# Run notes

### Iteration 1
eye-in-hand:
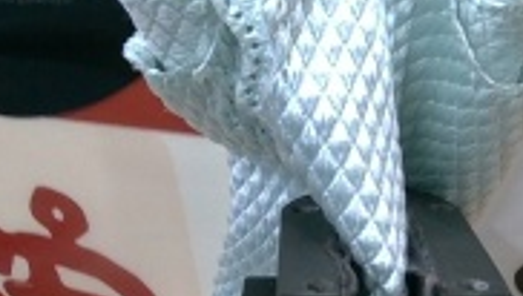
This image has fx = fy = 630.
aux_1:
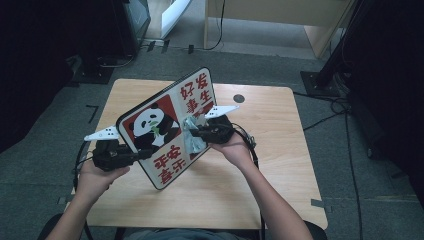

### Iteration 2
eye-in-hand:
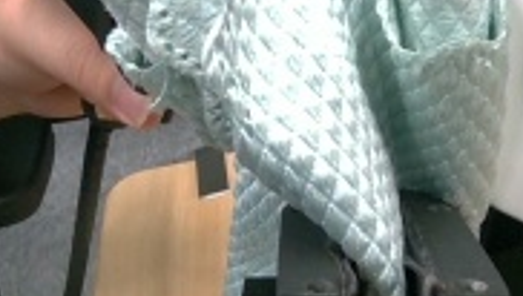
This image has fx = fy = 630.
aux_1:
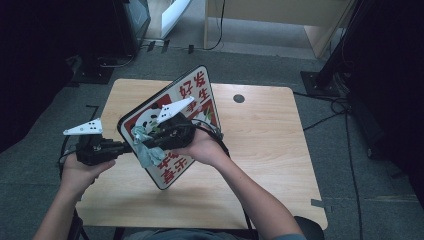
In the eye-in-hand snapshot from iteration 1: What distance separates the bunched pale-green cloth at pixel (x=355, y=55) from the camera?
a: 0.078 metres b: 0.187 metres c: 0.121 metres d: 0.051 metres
a

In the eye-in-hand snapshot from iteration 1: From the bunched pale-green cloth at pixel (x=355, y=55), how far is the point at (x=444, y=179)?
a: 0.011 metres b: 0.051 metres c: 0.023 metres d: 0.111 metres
c

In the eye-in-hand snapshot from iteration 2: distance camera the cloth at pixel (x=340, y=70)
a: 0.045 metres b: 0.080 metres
b

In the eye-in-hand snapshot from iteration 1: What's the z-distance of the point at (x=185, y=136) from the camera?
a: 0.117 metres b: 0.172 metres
a

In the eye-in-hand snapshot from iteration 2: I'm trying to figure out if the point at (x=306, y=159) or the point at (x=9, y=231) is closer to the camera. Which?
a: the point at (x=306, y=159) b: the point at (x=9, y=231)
a

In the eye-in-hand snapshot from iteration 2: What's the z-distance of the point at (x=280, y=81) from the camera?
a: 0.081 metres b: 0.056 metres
a

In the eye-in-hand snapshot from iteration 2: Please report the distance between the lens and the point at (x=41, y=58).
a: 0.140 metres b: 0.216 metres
b

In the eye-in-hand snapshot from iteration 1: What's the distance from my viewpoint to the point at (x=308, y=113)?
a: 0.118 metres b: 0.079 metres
b

